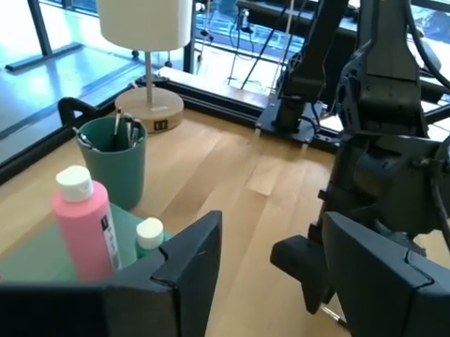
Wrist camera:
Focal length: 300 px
1. Is the shorter green bottle at pixel (152, 237) left or right of the robot hand? Answer in a sentence.
From the hand's current position, the shorter green bottle at pixel (152, 237) is to the left.
2. Should the end effector go left or right so it's aligned with the dark green cup at pixel (114, 160)? Answer in a sentence.
The side of the gripper that the dark green cup at pixel (114, 160) is on is the left.
3. To get my fingers lined up with the white cap at pixel (73, 179), which way and how far do I move sideways? Answer in millimeters. Answer in a sentence.
For the fingers to line up with the white cap at pixel (73, 179), the hand should shift 161 millimeters to the left.
4. How much approach distance remains between the fingertips and the taller pink bottle at pixel (79, 201)? Answer in millimeters. Answer in a sentence.
Along the gripper's pointing direction, the taller pink bottle at pixel (79, 201) lies ahead of the fingertips by 153 millimeters.
5. Looking at the image, is the taller pink bottle at pixel (79, 201) situated on the gripper's left or right? Answer in a sentence.
The side of the gripper that the taller pink bottle at pixel (79, 201) is on is the left.
6. Give the vertical distance between the gripper's pointing direction and the shorter green bottle at pixel (152, 237) in the hand-mounted camera view. Answer in millimeters. Answer in a sentence.
The gripper's vertical error to the shorter green bottle at pixel (152, 237), expressed in its own frame, is 114 millimeters down.
